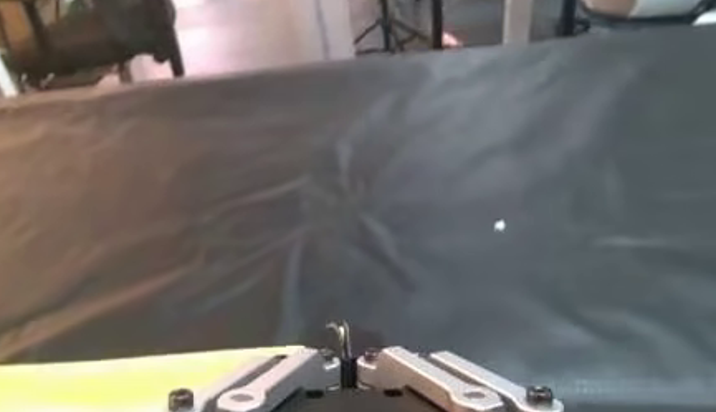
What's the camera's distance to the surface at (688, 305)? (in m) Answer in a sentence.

It's 0.243 m away.

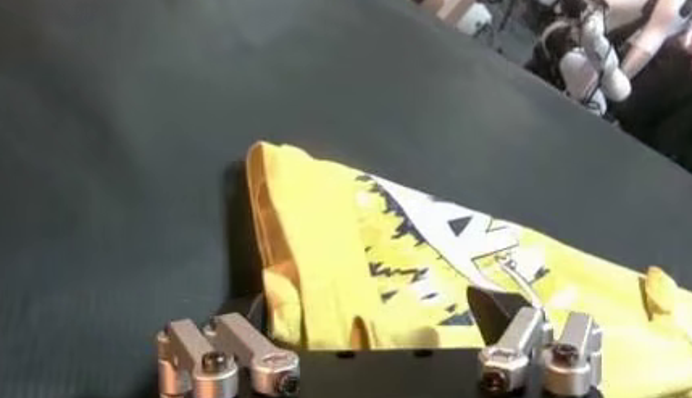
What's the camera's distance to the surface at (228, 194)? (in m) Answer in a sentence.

It's 0.254 m away.

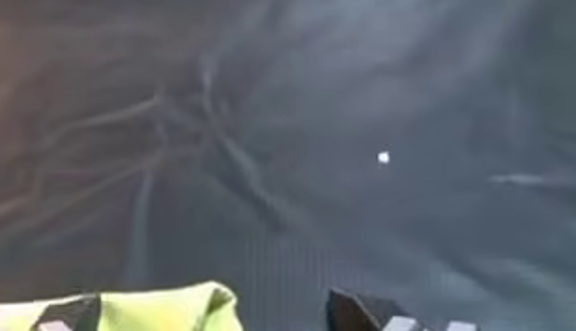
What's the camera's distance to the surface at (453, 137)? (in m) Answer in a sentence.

It's 0.304 m away.

